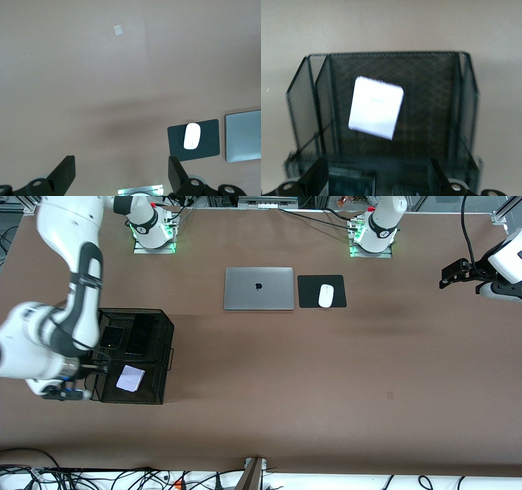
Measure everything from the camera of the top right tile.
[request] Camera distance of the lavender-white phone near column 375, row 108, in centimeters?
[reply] around 25.7 cm
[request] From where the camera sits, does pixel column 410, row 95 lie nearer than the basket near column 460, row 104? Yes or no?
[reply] no
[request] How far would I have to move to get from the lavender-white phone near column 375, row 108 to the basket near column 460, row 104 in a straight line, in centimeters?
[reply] around 13.6 cm
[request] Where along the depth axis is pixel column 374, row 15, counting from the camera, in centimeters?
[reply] around 30.4 cm
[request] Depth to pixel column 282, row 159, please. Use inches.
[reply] around 16.2 in
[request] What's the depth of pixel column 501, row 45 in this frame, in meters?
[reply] around 0.295 m
